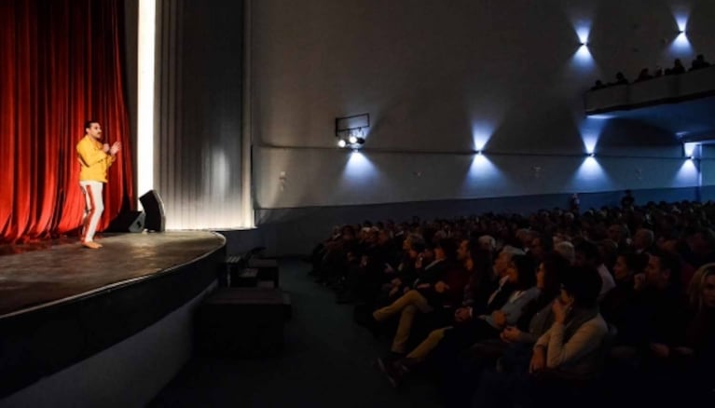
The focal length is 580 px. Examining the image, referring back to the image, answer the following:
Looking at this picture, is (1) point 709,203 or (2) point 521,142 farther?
(2) point 521,142

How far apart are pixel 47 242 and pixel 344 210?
612cm

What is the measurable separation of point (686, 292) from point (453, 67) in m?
10.2

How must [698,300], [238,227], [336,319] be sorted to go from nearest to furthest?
1. [698,300]
2. [336,319]
3. [238,227]

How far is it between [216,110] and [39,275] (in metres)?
5.78

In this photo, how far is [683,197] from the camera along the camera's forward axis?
54.4ft

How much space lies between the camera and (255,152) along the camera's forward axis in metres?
10.4

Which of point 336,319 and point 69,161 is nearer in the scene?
point 336,319

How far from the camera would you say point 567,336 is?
2.66 m

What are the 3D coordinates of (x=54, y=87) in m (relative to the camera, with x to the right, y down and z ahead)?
(-3.48, -1.34, 6.62)

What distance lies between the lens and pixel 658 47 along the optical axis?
1576cm

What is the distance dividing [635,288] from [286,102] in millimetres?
8483

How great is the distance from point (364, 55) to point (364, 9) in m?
0.89

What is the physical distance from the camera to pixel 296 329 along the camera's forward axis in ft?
17.2

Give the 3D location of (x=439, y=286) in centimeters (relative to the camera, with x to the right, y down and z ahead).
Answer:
(60, 61, 424)

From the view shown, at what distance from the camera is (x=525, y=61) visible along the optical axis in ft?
44.3

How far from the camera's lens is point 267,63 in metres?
10.6

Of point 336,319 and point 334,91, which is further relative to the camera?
point 334,91

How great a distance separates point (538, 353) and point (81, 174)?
4570mm

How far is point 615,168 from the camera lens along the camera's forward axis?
1539 cm

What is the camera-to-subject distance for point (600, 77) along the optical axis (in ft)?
48.6

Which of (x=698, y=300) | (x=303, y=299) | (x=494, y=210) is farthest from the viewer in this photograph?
(x=494, y=210)

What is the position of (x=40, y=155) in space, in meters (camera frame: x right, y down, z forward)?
(-3.59, -0.55, 6.53)
